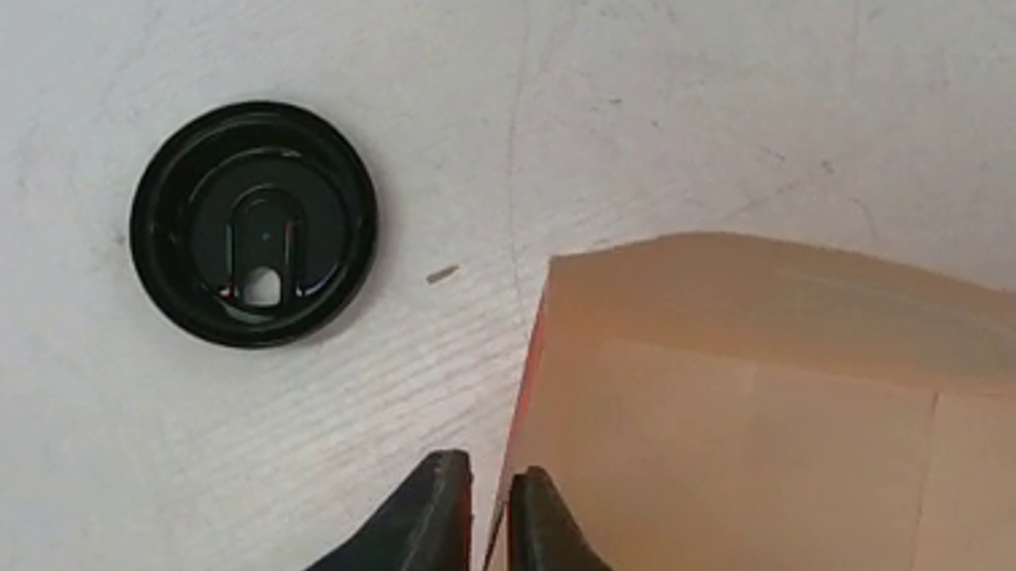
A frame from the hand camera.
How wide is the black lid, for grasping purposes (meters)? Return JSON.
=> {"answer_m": 0.088}
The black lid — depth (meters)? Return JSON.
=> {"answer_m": 0.392}
